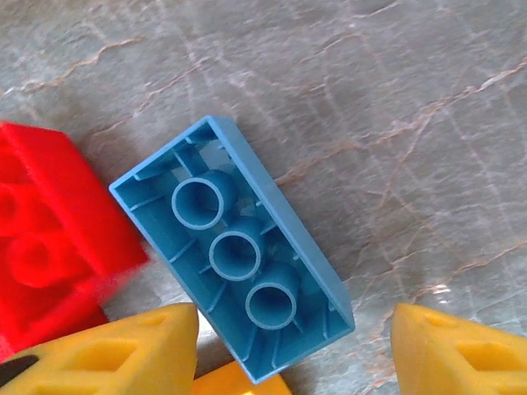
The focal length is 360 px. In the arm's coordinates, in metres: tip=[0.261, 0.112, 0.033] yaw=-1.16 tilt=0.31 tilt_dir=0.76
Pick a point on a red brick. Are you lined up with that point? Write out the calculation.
Red brick: pixel (41, 246)
Where the gripper would land: (296, 320)
Error right in the image ≈ -0.068 m
Error up in the image ≈ 0.019 m
Image right, in the arm's axes = (cos(yaw), sin(yaw)) = (cos(-1.16), sin(-1.16)) = (0.399, -0.917)
Image up, in the arm's axes = (-sin(yaw), cos(yaw)) = (0.917, 0.399)
Move = error right * image right + error up * image up = -0.068 * (0.399, -0.917) + 0.019 * (0.917, 0.399) = (-0.010, 0.070) m
Goal = tip + move = (0.261, 0.112) + (-0.010, 0.070) = (0.251, 0.182) m
Length of the move = sqrt((-0.010)^2 + 0.070^2) = 0.071 m
Lined up (within 0.02 m)? 0.071 >= 0.02, so no
